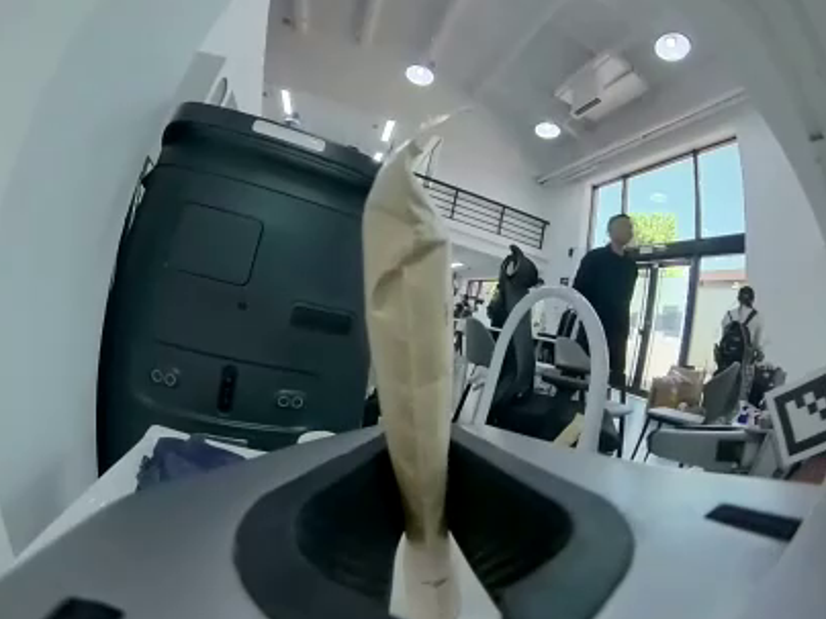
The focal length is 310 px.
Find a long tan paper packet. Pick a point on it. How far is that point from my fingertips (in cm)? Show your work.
Where the fingertips would meet: at (443, 419), depth ~ 11.0 cm
Long tan paper packet: at (405, 244), depth ~ 7.5 cm
Ahead = object depth - fingertip depth = 7.5 - 11.0 = -3.5 cm
Right of the fingertips ~ -1.2 cm
Down from the fingertips ~ -6.2 cm
Distance = sqrt(ahead**2 + right**2 + down**2) = sqrt((-3.5)**2 + (-1.2)**2 + (-6.2)**2) = 7.2 cm
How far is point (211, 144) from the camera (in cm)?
46.4
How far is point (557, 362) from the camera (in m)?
1.661
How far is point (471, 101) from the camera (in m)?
5.854
